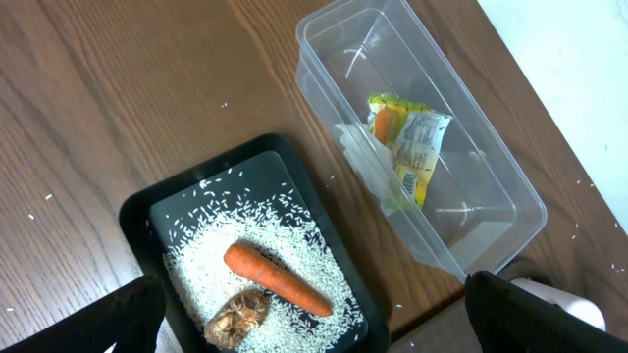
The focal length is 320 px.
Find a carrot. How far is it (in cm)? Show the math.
Location: (245, 260)
Opposite edges: (227, 252), (328, 305)
Size in pixels = √((328 − 227)² + (305 − 252)²) = 114 px
Actual size ≈ 12.7 cm
Distance = focal length × actual size ÷ size in pixels = 320 × 12.7 ÷ 114 = 35.6 cm
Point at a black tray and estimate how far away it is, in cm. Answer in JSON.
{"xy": [160, 200], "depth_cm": 34.7}
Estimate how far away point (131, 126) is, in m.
0.358
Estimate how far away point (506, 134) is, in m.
0.468
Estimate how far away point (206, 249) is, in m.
0.350
